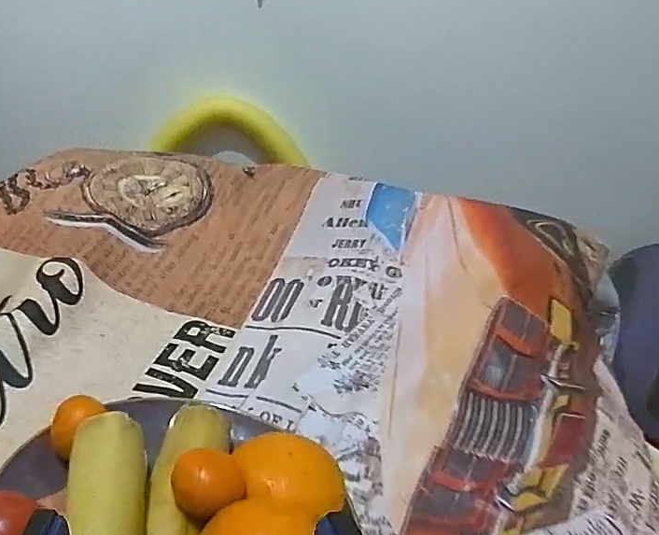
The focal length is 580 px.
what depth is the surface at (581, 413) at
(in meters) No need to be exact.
0.39 m
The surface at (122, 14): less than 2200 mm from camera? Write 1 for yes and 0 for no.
1
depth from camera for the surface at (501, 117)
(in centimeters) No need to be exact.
126 cm
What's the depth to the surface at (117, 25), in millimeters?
1187 mm
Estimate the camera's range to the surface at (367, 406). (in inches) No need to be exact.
14 in
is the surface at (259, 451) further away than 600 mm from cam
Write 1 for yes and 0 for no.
0
